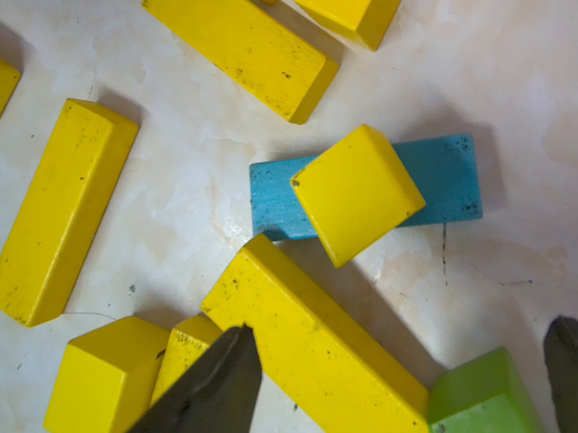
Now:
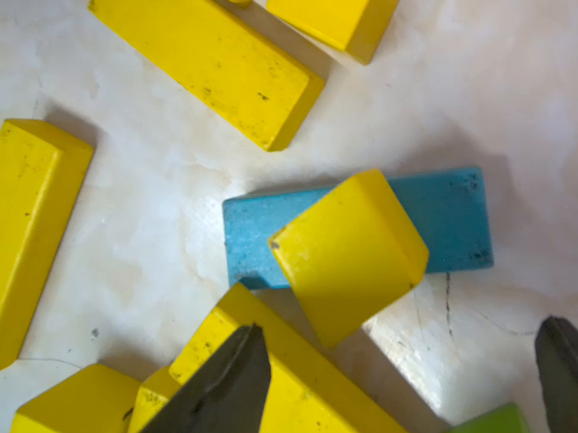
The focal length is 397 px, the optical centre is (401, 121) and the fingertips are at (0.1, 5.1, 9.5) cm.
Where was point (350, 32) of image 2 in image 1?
[361, 17]
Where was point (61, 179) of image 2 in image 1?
[111, 150]
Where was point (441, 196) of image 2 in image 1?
[436, 156]
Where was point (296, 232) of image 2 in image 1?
[312, 171]
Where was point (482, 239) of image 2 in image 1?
[472, 194]
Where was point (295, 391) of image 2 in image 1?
[308, 322]
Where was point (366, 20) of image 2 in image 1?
[374, 6]
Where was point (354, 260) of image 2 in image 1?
[361, 195]
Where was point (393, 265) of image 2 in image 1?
[392, 199]
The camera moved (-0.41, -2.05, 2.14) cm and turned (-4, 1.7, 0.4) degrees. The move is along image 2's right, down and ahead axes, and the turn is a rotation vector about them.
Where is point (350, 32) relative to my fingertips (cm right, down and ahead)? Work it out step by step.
Match in image 1: (361, 17)
Lens distortion: small
Without the rotation = (361, 17) rotated by (4, -1.7, -0.4) degrees = (347, -13)
Parallax in y = -13 - 32 = -45 px
Pixels from centre = -13 - 121 = -134 px
Depth = (focal length * move down - pixels from centre * move ahead) / parallax = (397 * (-2.05) - (-134) * 2.14) / (-45) = (-813.85 - (-286.76)) / (-45) = -527.09 / (-45) = 11.7 cm
Right of the camera ≈ -1.5 cm
Down from the camera ≈ -2.4 cm
Offset = (right, down, depth) - fingertips = (-1.5, -2.4, 11.7) - (0.1, 5.1, 9.5) = (-1.6, -7.5, 2.2) cm
If I closed now, would that point be between the fingertips? no
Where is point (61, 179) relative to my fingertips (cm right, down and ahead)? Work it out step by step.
Match in image 1: (111, 150)
Lens distortion: small
Without the rotation = (111, 150) rotated by (4, -1.7, -0.4) degrees = (94, 125)
Parallax in y = 125 - 179 = -54 px
Pixels from centre = 125 - 121 = 4 px
Depth = (focal length * move down - pixels from centre * move ahead) / parallax = (397 * (-2.05) - 4 * 2.14) / (-54) = (-813.85 - 8.56) / (-54) = -822.41 / (-54) = 15.2 cm
Right of the camera = (x - centre x) * depth / focal length = (61 - 401) * 15.2 / 397 = -13.0 cm
Down from the camera = (y - centre y) * depth / focal length = (179 - 121) * 15.2 / 397 = 2.2 cm
Offset = (right, down, depth) - fingertips = (-13.0, 2.2, 15.2) - (0.1, 5.1, 9.5) = (-13.1, -2.9, 5.7) cm
If I closed now, would that point be between the fingertips? no
